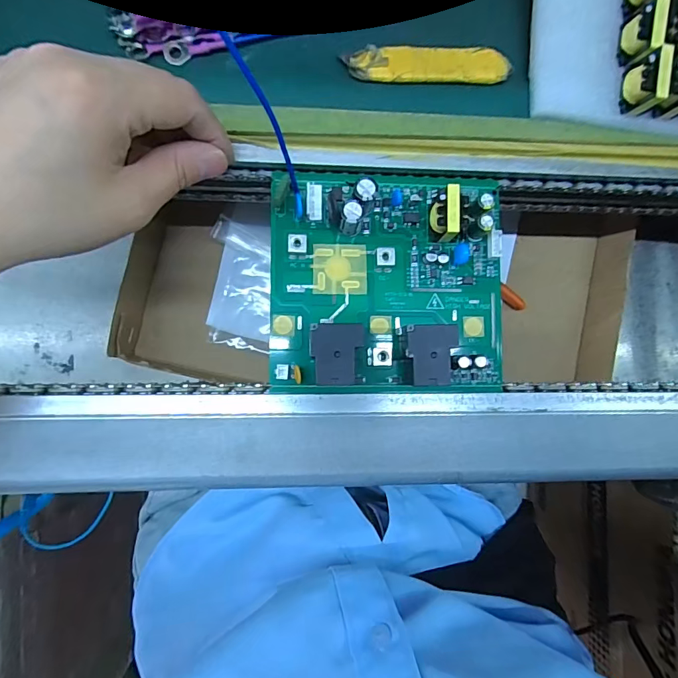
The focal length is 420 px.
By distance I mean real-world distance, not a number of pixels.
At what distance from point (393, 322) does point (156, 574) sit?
298mm

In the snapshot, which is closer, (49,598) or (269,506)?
(269,506)

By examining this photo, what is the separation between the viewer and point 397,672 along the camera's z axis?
187mm

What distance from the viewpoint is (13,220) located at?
0.154 m

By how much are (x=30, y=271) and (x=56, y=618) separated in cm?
49.6

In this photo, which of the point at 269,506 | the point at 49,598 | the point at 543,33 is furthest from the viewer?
the point at 49,598

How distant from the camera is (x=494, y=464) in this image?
22.2cm

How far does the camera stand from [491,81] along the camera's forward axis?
0.759 feet

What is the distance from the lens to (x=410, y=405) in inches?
8.78

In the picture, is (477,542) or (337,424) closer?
(337,424)

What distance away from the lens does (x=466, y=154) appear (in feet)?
0.771

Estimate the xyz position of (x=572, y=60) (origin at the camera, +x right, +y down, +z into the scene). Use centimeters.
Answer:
(12.6, -15.1, 22.7)

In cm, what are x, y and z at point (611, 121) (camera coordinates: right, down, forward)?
(15.0, -11.9, 23.0)

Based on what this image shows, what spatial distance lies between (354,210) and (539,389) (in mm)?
147

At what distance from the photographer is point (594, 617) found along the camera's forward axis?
54.5 cm

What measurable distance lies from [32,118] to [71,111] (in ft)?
0.044

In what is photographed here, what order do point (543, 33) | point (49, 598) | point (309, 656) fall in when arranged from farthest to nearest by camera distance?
point (49, 598)
point (543, 33)
point (309, 656)

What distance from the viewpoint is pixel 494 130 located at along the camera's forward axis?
0.232 meters

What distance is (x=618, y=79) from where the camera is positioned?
226 mm

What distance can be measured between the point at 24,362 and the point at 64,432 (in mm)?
151

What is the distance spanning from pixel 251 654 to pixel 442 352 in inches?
6.71

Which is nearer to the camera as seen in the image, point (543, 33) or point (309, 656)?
point (309, 656)

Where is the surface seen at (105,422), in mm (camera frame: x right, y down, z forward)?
(-117, 42, 210)
